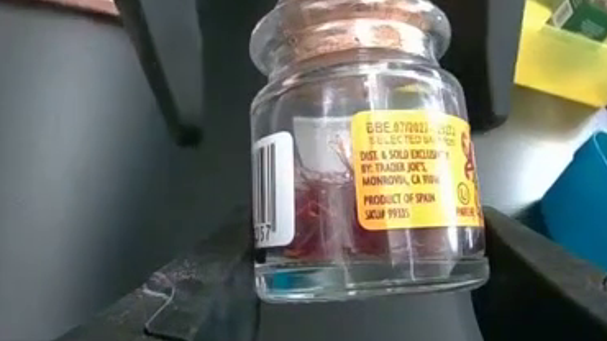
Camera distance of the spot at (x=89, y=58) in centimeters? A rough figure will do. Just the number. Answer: 32
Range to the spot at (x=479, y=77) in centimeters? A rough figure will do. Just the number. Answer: 11
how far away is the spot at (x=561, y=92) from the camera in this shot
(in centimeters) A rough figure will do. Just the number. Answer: 49
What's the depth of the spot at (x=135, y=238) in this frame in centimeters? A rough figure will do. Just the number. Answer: 26
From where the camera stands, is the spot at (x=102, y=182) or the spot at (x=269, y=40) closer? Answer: spot at (x=269, y=40)
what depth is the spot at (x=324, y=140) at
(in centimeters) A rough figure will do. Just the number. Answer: 8
